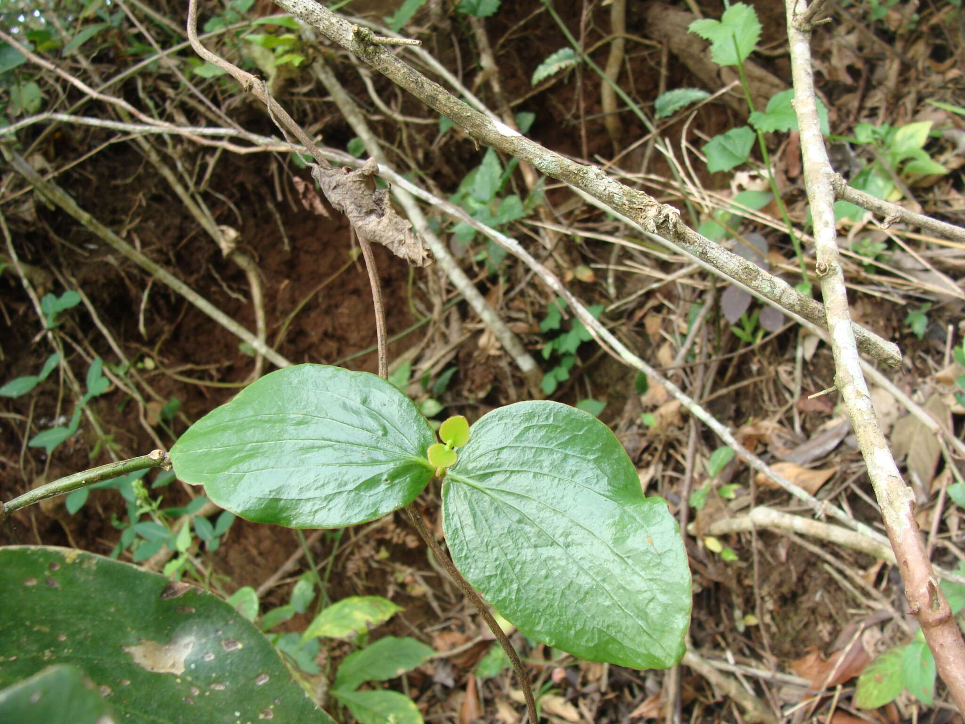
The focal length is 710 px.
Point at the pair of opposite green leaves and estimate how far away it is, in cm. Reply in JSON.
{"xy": [495, 500], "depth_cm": 21.8}
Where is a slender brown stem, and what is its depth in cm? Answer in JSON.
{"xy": [378, 308], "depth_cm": 24.8}
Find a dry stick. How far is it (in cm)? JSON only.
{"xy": [629, 356], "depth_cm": 36.6}
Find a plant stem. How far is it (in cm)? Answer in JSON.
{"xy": [767, 168], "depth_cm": 35.0}
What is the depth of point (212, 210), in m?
0.51
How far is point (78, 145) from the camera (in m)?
0.50
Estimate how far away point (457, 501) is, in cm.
21.9
